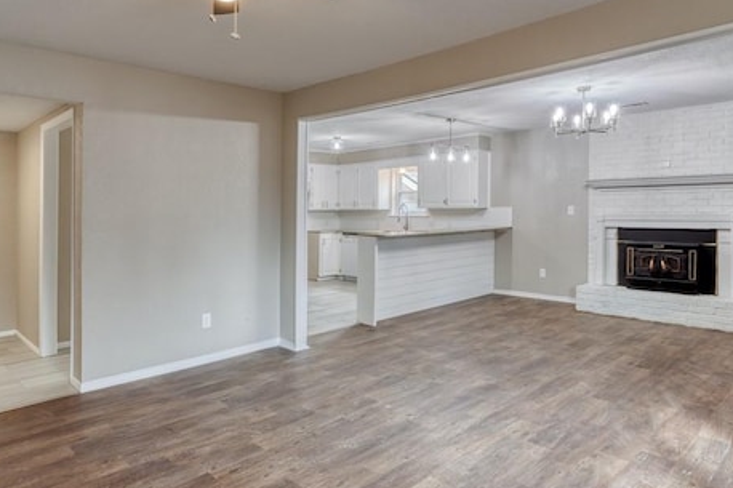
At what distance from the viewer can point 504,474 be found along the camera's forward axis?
8.25 feet

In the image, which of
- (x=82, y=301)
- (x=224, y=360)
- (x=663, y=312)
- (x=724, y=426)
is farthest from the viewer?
(x=663, y=312)

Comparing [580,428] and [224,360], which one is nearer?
[580,428]

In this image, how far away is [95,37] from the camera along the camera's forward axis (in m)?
3.13

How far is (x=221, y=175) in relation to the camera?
14.2ft

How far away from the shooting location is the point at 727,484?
2.39 m

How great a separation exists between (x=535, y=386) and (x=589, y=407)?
1.49 ft

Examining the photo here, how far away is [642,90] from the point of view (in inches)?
184

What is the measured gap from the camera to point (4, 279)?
5242 millimetres

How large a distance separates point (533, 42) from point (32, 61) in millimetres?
3319

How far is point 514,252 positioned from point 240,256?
178 inches

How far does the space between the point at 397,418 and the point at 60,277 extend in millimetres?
3563

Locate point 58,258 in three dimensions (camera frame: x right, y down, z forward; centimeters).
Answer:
(-290, 13, 463)

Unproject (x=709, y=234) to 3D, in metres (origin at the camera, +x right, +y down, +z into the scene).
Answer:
(4.04, -0.12, 5.54)

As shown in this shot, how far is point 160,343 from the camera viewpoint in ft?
13.3

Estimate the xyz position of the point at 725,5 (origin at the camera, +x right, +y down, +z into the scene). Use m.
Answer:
(1.62, -1.08, 2.09)

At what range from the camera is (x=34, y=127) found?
4.71 metres

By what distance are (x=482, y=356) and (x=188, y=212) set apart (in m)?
2.92

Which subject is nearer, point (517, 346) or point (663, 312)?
point (517, 346)

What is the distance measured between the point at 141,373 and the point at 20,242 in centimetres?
251

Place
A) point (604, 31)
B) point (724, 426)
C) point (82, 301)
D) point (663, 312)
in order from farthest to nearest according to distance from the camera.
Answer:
point (663, 312)
point (82, 301)
point (724, 426)
point (604, 31)

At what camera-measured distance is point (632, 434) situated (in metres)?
2.91

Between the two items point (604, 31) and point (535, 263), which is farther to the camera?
point (535, 263)
